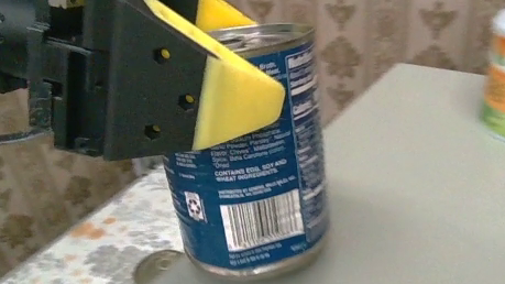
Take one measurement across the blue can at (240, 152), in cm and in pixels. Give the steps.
Physical size ~ 7.3 cm
Edges: (164, 159), (322, 146)
Size in pixels = sqrt((322 - 164)**2 + (159 - 146)**2) = 159 px
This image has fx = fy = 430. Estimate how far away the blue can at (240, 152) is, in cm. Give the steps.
Distance = focal length * physical size / size in pixels = 430 * 7.3 / 159 = 19.7 cm
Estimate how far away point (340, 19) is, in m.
0.649
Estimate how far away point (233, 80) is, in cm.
15.2
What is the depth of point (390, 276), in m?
0.230
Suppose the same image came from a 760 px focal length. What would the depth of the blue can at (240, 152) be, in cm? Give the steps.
Distance = focal length * physical size / size in pixels = 760 * 7.3 / 159 = 34.9 cm
